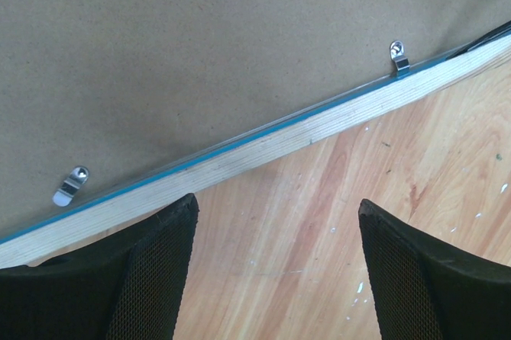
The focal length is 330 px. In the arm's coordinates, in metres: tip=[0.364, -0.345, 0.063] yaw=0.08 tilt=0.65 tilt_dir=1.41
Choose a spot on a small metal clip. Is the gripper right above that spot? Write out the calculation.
Small metal clip: at (79, 175)
Spot straight below the gripper: (262, 172)
Gap right in the picture ≈ -0.098 m
Gap up in the picture ≈ 0.003 m
Picture right, in the arm's axes = (cos(yaw), sin(yaw)) = (cos(0.08), sin(0.08)) = (0.997, 0.080)
Picture up, in the arm's axes = (-sin(yaw), cos(yaw)) = (-0.080, 0.997)
Move = gap right · picture right + gap up · picture up = -0.098 · (0.997, 0.080) + 0.003 · (-0.080, 0.997) = (-0.098, -0.005) m
Target = tip + move = (0.364, -0.345) + (-0.098, -0.005) = (0.266, -0.350) m
Distance to move = √((-0.098)² + (-0.005)²) = 0.098 m
Lined up (within 0.02 m)? 0.098 ≥ 0.02, so no
